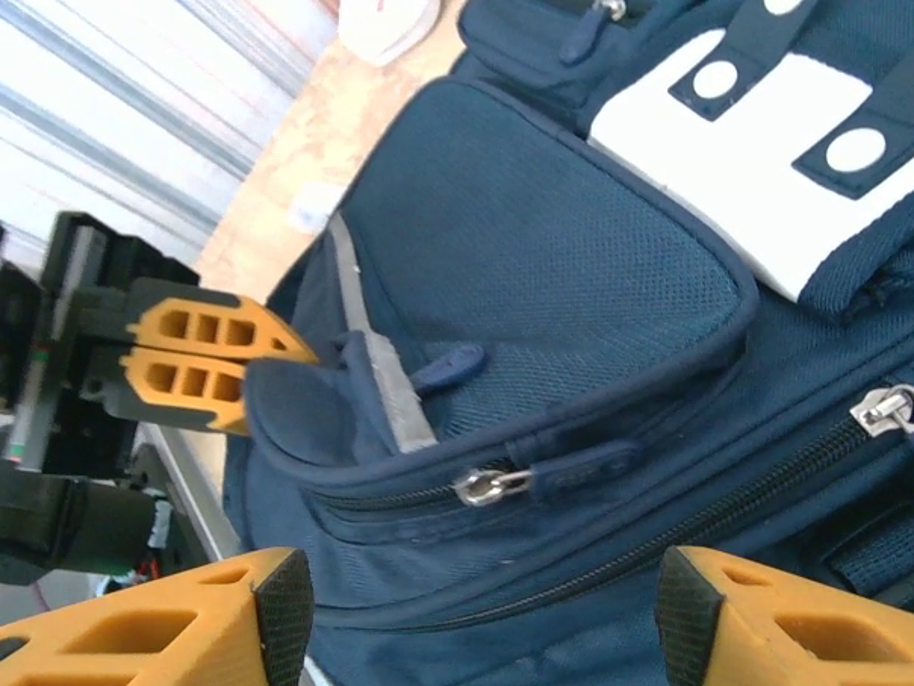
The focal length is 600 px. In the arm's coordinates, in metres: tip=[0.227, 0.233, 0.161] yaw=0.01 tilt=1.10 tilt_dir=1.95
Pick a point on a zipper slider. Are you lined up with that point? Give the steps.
Zipper slider: pixel (572, 49)
Going straight down, the gripper lands at: (659, 616)
Offset right in the picture ≈ -0.002 m
Offset up in the picture ≈ 0.214 m
Picture right, in the arm's axes = (cos(yaw), sin(yaw)) = (cos(0.01), sin(0.01)) = (1.000, 0.010)
Picture up, in the arm's axes = (-sin(yaw), cos(yaw)) = (-0.010, 1.000)
Move = offset right × picture right + offset up × picture up = -0.002 × (1.000, 0.010) + 0.214 × (-0.010, 1.000) = (-0.004, 0.214) m
Target = tip + move = (0.227, 0.233) + (-0.004, 0.214) = (0.223, 0.447) m
Length of the move = √((-0.004)² + 0.214²) = 0.214 m
Lined up (within 0.02 m)? 0.214 ≥ 0.02, so no
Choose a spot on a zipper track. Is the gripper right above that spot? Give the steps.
Zipper track: pixel (845, 435)
Going straight down, the gripper lands at: (659, 616)
Offset right in the picture ≈ 0.049 m
Offset up in the picture ≈ 0.039 m
Picture right, in the arm's axes = (cos(yaw), sin(yaw)) = (cos(0.01), sin(0.01)) = (1.000, 0.010)
Picture up, in the arm's axes = (-sin(yaw), cos(yaw)) = (-0.010, 1.000)
Move = offset right × picture right + offset up × picture up = 0.049 × (1.000, 0.010) + 0.039 × (-0.010, 1.000) = (0.049, 0.039) m
Target = tip + move = (0.227, 0.233) + (0.049, 0.039) = (0.276, 0.272) m
Length of the move = √(0.049² + 0.039²) = 0.063 m
Lined up (within 0.02 m)? 0.063 ≥ 0.02, so no
